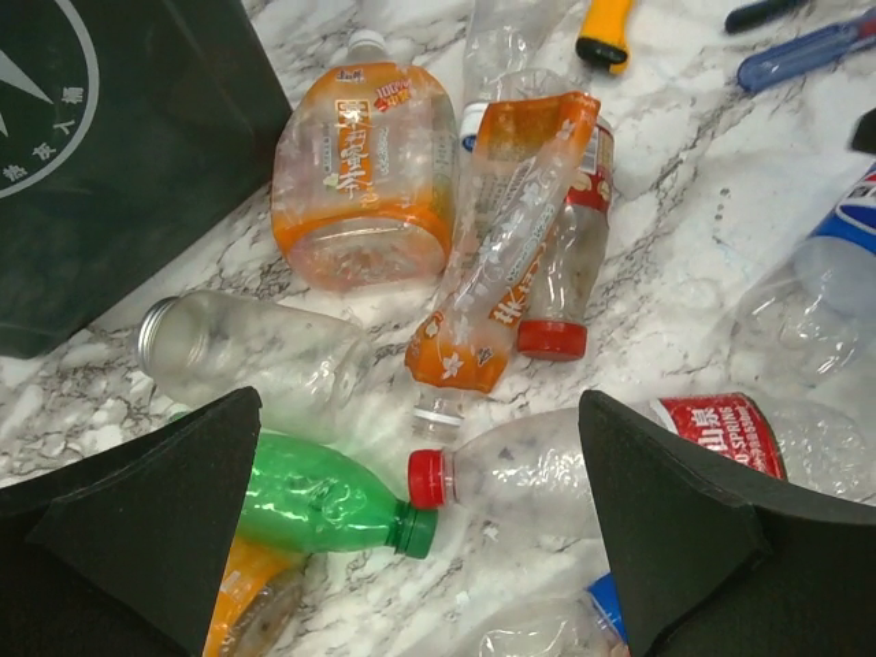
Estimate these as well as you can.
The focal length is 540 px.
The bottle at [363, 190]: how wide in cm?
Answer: 11.7 cm
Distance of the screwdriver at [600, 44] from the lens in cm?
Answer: 36.8 cm
